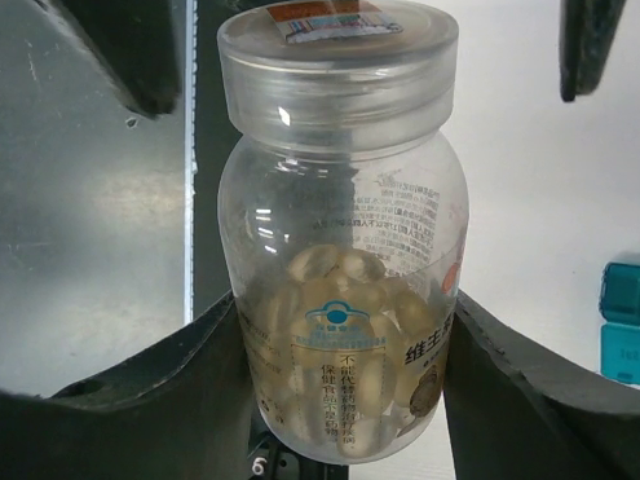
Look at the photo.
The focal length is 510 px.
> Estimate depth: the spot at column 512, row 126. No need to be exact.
359 mm
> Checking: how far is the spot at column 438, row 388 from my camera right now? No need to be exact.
125 mm
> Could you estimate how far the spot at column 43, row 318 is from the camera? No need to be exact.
528 mm
